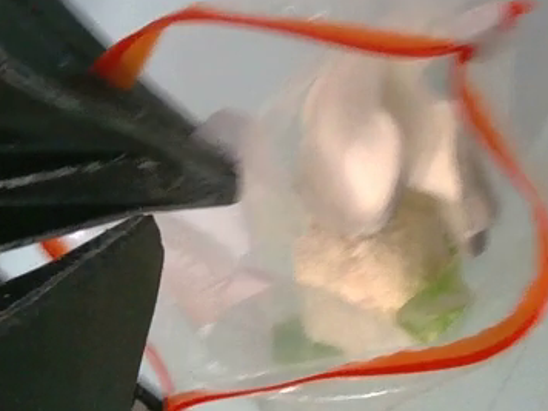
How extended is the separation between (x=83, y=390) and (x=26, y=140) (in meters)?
0.082

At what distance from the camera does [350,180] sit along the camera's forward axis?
26.7 centimetres

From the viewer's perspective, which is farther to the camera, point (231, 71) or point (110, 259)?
point (231, 71)

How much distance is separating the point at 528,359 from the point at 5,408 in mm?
340

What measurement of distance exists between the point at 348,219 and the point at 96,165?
0.125 m

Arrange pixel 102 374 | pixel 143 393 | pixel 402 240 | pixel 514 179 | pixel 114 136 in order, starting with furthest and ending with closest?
pixel 143 393 > pixel 514 179 > pixel 402 240 > pixel 114 136 > pixel 102 374

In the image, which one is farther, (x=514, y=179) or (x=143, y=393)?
(x=143, y=393)

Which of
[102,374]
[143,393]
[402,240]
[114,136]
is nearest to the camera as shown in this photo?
[102,374]

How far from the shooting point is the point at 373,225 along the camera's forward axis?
0.910 ft

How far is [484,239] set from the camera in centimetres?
39.1

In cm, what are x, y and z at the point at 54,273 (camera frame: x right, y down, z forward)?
(-3.5, 1.1, 11.3)

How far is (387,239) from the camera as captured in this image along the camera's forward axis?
28.8 centimetres

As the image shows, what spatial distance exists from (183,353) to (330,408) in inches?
4.36

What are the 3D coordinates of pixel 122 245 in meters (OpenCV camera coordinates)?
(-0.028, 0.007, 0.130)

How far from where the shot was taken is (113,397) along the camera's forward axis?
12.8 cm

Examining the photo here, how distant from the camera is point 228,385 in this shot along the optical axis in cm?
45.1

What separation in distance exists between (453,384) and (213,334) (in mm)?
163

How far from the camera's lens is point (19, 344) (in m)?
0.094

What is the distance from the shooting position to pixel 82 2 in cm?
56.3

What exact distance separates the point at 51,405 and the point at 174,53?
43.8 cm

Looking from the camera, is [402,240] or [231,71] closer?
[402,240]

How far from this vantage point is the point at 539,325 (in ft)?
1.217

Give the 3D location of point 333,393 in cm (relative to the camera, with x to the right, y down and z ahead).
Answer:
(3.8, 11.6, 42.0)
